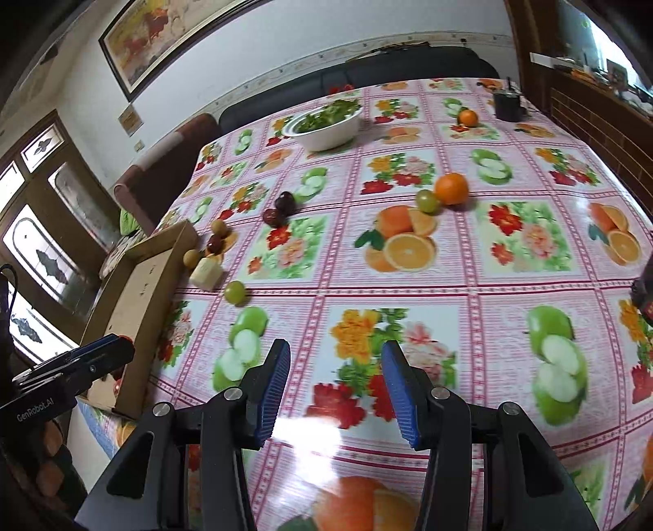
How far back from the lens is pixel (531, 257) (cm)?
16.3cm
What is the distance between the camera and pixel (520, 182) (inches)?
8.4in
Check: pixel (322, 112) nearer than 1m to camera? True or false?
true
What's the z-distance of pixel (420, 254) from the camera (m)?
0.206m
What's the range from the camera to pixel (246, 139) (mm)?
534mm
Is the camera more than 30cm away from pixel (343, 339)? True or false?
false
